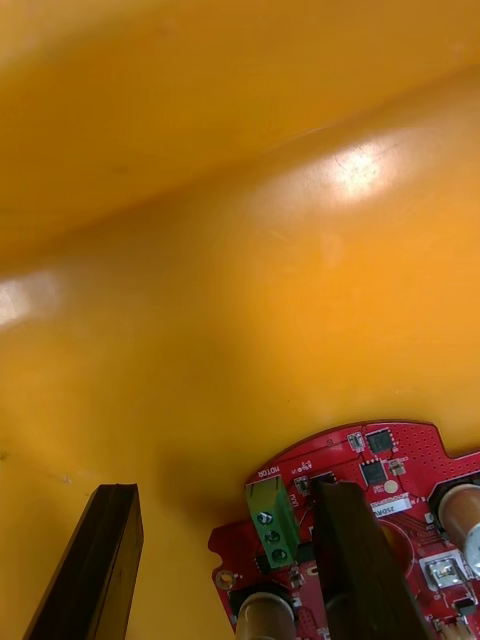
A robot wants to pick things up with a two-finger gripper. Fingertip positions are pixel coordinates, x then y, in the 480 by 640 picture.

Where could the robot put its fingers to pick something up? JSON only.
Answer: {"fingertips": [[221, 527], [332, 496]]}

